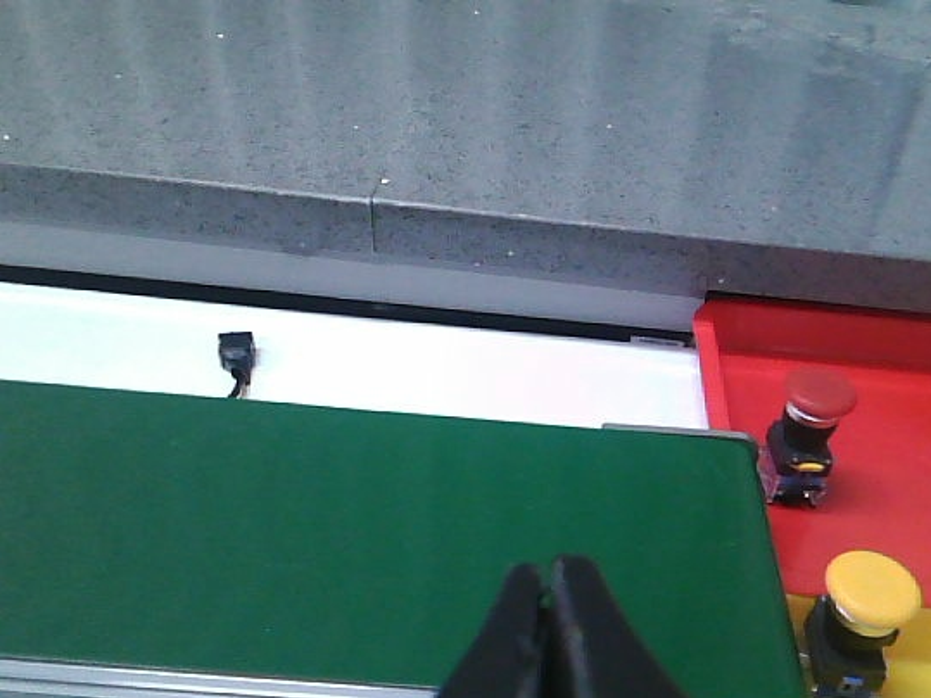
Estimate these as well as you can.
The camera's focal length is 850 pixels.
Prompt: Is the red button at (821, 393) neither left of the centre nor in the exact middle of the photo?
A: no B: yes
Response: B

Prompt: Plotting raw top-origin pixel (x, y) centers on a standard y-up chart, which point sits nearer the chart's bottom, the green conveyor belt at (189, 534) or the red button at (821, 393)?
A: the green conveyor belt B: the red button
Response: B

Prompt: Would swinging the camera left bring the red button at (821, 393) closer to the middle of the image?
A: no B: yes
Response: A

